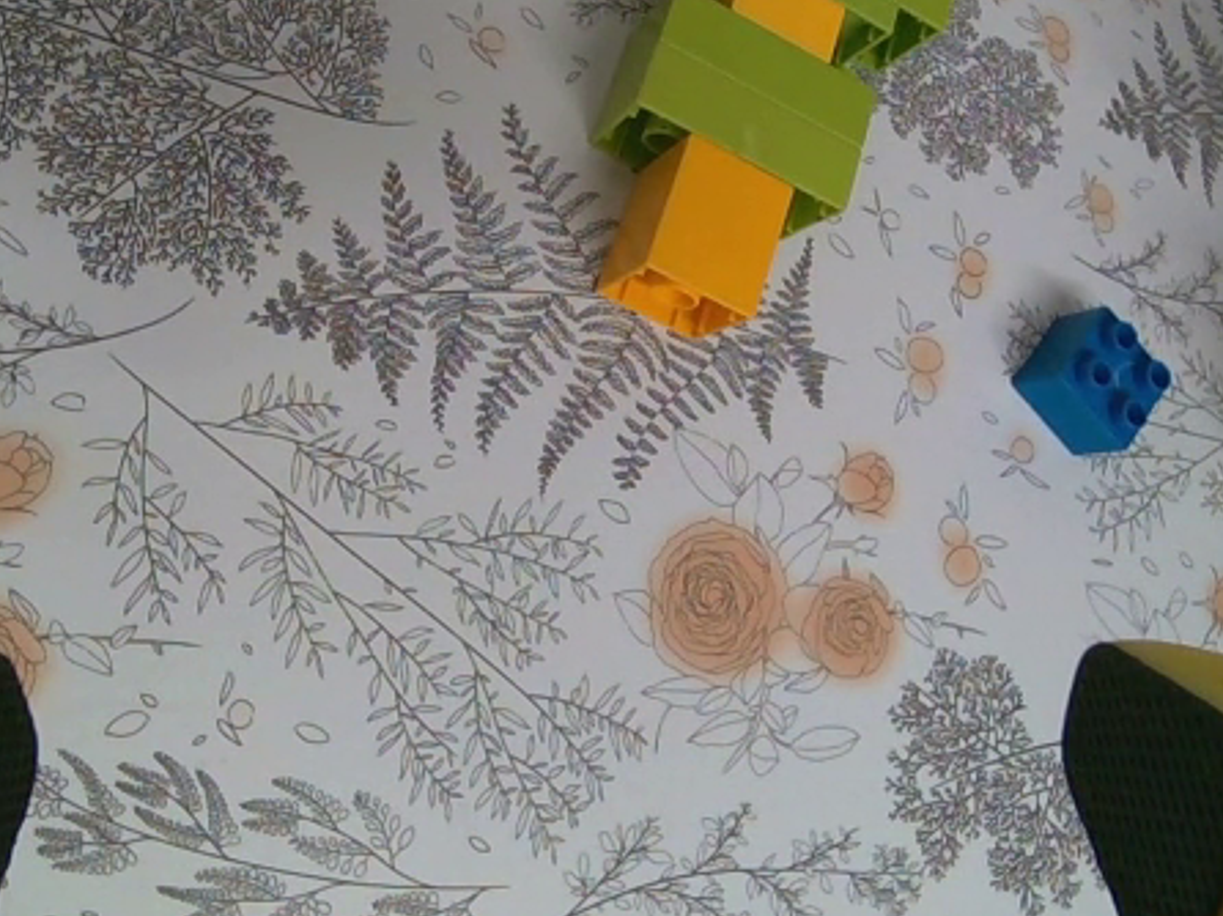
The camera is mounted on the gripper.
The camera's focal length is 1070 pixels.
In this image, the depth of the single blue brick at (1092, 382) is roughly 0.308 metres.
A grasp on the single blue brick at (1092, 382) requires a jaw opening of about 0.036 metres.
